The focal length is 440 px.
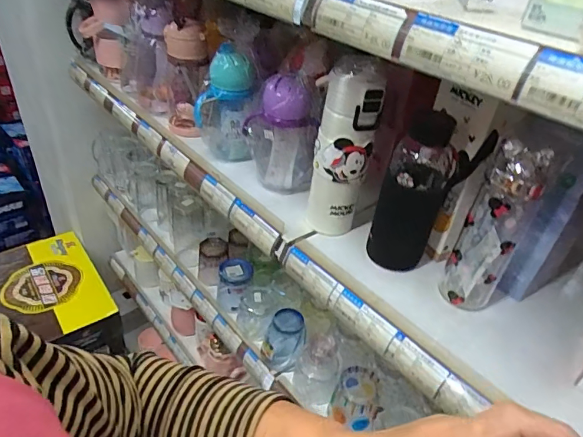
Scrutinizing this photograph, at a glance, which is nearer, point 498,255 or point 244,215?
point 498,255

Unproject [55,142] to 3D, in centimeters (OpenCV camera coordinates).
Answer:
(-77.0, -24.7, 142.3)

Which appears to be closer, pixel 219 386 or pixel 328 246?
pixel 219 386

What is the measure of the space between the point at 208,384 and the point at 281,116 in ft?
1.21

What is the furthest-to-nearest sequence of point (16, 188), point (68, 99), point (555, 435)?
point (16, 188) → point (68, 99) → point (555, 435)

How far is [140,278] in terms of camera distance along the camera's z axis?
1.29m

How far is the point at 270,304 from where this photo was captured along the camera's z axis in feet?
2.67

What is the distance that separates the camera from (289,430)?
303mm

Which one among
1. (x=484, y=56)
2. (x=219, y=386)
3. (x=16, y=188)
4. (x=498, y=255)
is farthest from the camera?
(x=16, y=188)

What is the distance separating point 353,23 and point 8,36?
124.5cm

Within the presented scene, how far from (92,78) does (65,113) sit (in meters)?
0.33

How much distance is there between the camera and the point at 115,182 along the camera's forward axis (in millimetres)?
1157

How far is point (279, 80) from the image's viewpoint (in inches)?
23.11

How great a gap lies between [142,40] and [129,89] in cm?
11.5

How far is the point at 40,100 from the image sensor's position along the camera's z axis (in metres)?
1.31

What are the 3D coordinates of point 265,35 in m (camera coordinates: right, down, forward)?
(-0.040, -0.279, 0.662)

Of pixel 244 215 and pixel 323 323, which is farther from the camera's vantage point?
pixel 323 323

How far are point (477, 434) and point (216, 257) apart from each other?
0.70 m

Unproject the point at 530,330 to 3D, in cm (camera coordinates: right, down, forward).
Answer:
(25.9, 12.1, 47.3)

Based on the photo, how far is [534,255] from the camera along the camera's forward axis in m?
0.50

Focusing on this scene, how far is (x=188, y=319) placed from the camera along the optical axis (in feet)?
3.61

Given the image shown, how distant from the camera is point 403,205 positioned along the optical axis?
521 millimetres

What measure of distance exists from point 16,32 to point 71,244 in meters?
0.61
